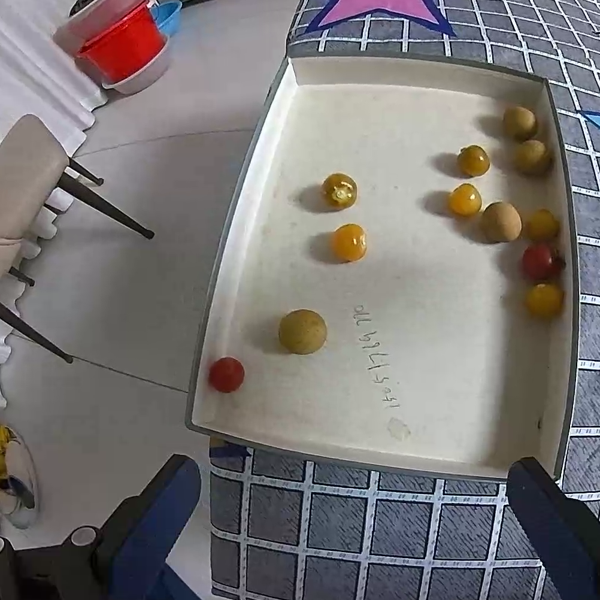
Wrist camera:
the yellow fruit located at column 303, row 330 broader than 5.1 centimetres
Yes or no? No.
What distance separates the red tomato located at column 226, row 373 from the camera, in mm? 211 millimetres.
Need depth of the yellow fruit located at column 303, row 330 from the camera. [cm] 20.2 centimetres.
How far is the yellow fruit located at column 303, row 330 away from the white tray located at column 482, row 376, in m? 0.107 metres.
